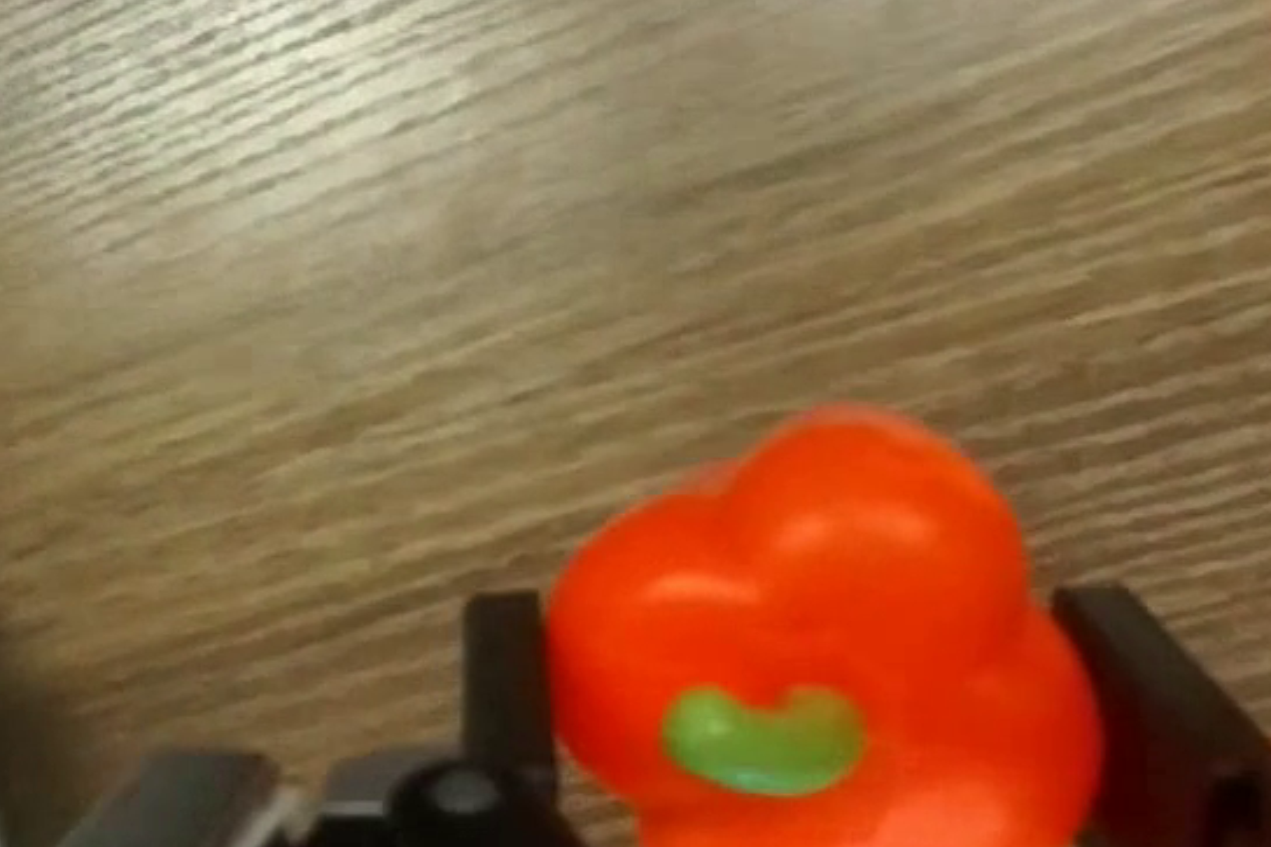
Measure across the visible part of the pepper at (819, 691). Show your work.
Real size ~ 4.5 cm
Endpoints: (604, 787), (1035, 597)
Size in the image = sqrt((1035 - 604)**2 + (787 - 597)**2) = 471 px
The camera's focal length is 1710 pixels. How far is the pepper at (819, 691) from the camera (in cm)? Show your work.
Distance from the camera = focal length * real size / size in the image = 1710 * 4.5 / 471 = 16.3 cm
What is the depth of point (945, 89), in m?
0.246
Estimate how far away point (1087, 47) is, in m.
0.242
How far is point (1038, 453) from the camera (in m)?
0.249
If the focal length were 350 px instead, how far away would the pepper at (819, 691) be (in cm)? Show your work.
Distance from the camera = focal length * real size / size in the image = 350 * 4.5 / 471 = 3.3 cm
